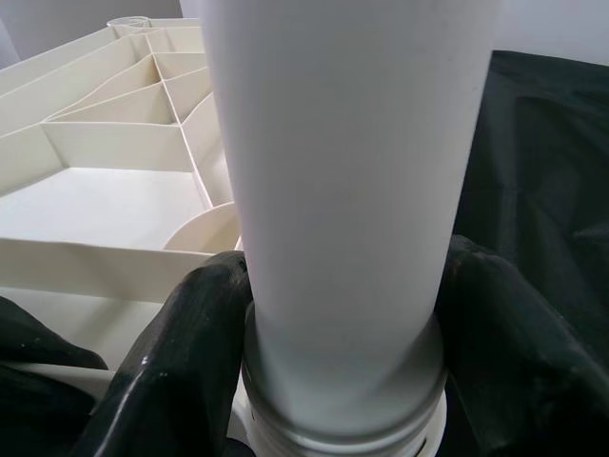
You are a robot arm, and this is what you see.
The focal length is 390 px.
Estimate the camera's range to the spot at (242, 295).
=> 7.6 cm from the camera.
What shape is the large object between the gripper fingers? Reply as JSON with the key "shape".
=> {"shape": "cylinder, slightly narrower toward the bottom"}
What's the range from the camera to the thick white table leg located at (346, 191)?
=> Looks like 5.1 cm.
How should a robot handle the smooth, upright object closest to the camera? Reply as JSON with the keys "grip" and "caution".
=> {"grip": "close the fingers evenly on opposite sides and keep it upright", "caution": "the surface is smooth and may slip, and its lower end may be seated in a socket, so avoid tilting or forcing it"}
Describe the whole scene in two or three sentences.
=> A thick white cylinder stands upright in the middle, between dark gripper fingers. Behind it on the left is a pale plastic panel divided by raised ribs, which looks like the underside of a table. Dark, wrinkled material covers the area on the right, with a plain light wall behind.
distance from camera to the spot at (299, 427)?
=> It's 7.1 cm away.
